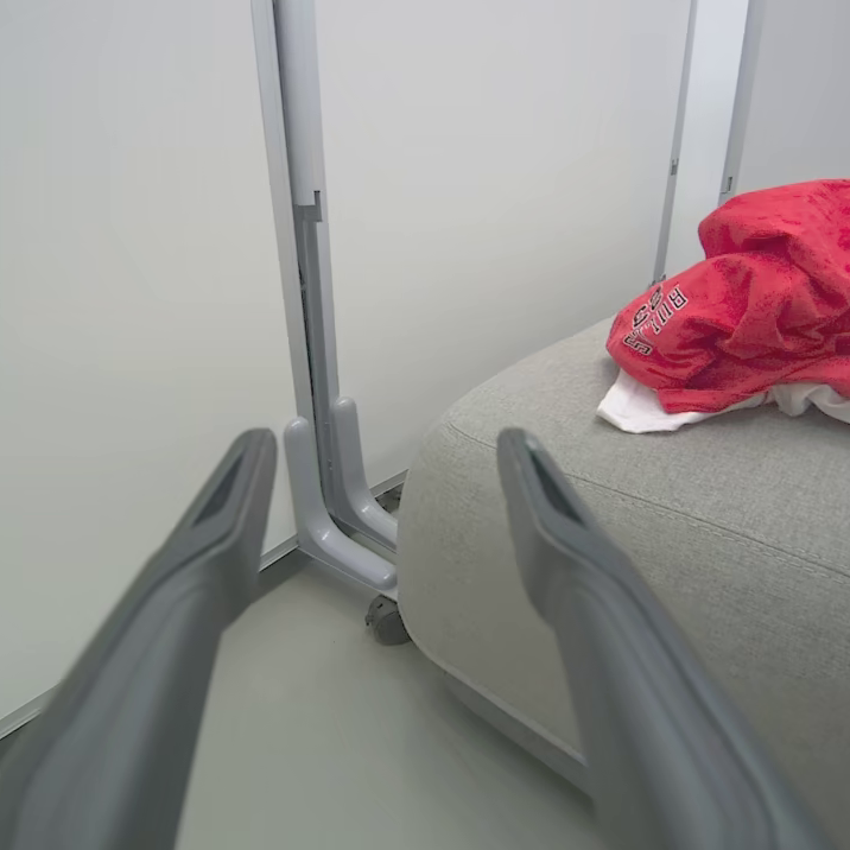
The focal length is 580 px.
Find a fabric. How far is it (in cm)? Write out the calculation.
Pixel: (795, 323)
Edge pixels: (793, 185), (799, 413)
Span in pixels = sqrt((799 - 793)^2 + (413 - 185)^2) = 228 px
Actual span: about 15.3 cm
Depth = focal length * actual span / span in pixels = 580 * 15.3 / 228 = 38.9 cm
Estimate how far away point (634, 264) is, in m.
1.440
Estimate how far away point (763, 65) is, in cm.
125.9
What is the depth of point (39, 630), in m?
0.545
